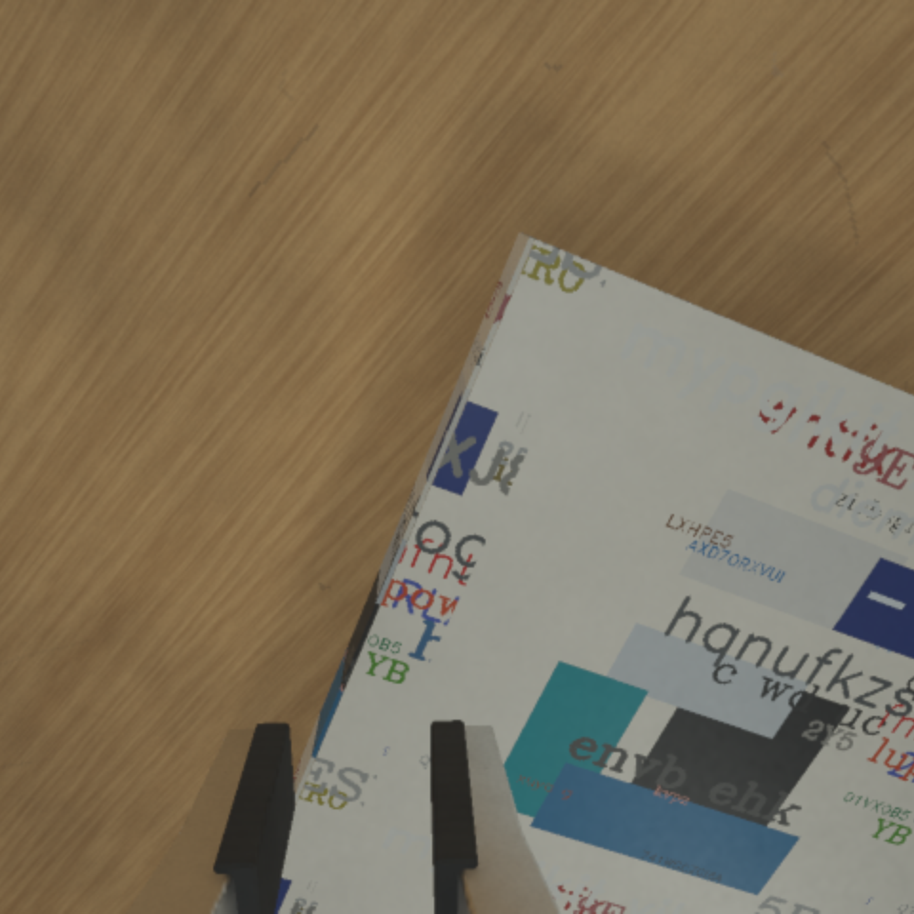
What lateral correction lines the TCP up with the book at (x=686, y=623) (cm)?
Probably 7 centimetres right.
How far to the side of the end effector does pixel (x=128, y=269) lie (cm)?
Roughly 5 centimetres left.
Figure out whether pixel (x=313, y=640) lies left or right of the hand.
Pixel (x=313, y=640)? left.
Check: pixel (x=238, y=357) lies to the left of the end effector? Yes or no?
Yes
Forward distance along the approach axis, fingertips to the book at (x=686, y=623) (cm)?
Approximately 3 centimetres.
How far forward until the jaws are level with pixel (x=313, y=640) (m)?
Approximately 0.05 metres.
